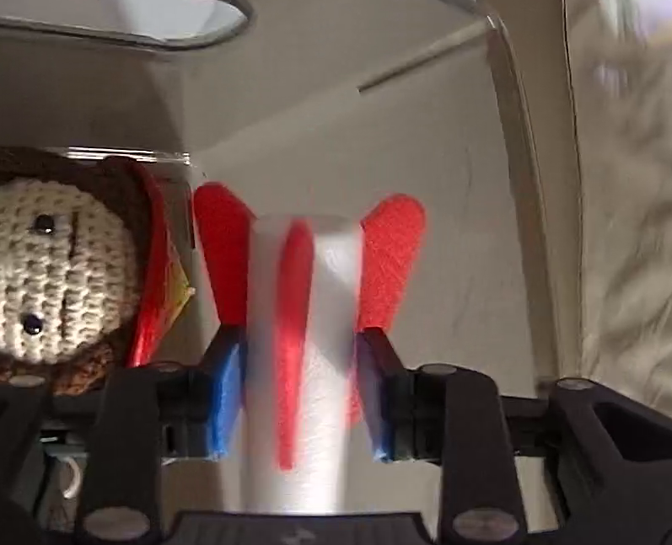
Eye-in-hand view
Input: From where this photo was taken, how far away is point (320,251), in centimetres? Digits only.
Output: 12.3
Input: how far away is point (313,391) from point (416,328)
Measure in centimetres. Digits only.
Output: 23.1
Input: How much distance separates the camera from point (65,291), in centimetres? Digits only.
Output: 14.5
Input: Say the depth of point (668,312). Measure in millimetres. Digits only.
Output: 715
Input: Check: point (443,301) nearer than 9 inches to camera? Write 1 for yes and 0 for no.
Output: 0
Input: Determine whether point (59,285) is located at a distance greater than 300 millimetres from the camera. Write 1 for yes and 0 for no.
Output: 0
